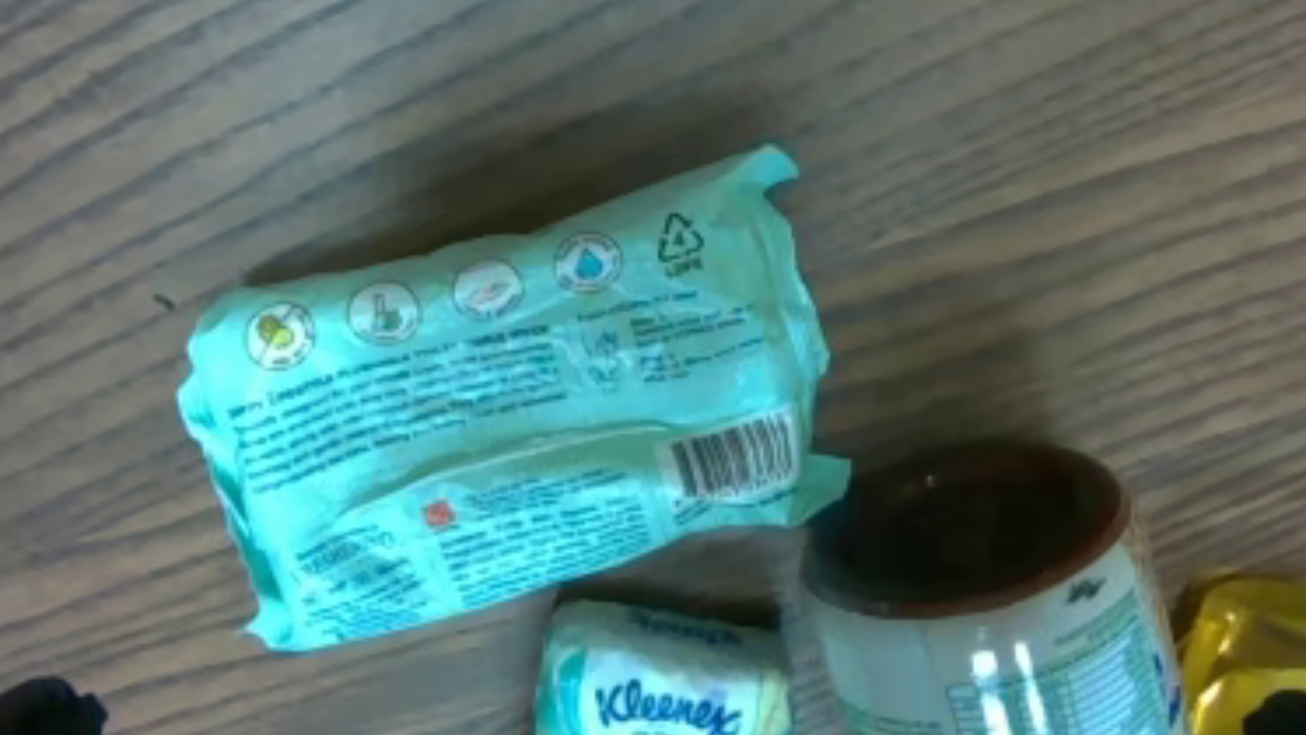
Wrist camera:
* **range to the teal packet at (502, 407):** 0.22 m
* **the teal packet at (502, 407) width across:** 0.07 m
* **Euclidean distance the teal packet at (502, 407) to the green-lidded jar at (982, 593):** 0.09 m
